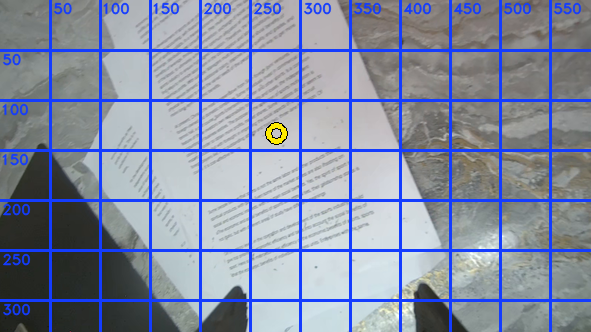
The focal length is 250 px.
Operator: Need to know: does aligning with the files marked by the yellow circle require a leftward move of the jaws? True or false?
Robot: true
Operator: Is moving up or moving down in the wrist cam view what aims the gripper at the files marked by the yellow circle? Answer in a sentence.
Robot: Going by the hand-eye camera, the hand must shift toward the files marked by the yellow circle up.
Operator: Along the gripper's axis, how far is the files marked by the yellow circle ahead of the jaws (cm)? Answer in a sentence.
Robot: Along where the gripper points, the separation between its tips and the files marked by the yellow circle is 13.6 cm.
